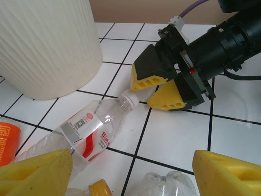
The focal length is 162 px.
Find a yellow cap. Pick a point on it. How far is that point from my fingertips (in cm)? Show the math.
Where the fingertips would meet: at (132, 157), depth: about 9.4 cm
Yellow cap: at (99, 188), depth: about 18.0 cm
Ahead = object depth - fingertip depth = 18.0 - 9.4 = 8.6 cm
Right of the fingertips: about -3.5 cm
Down from the fingertips: about 6.7 cm
Total distance = sqrt(ahead^2 + right^2 + down^2) = sqrt(8.6^2 + (-3.5)^2 + 6.7^2) = 11.4 cm
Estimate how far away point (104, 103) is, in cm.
25.0
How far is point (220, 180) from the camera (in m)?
0.07
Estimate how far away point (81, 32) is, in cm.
29.2
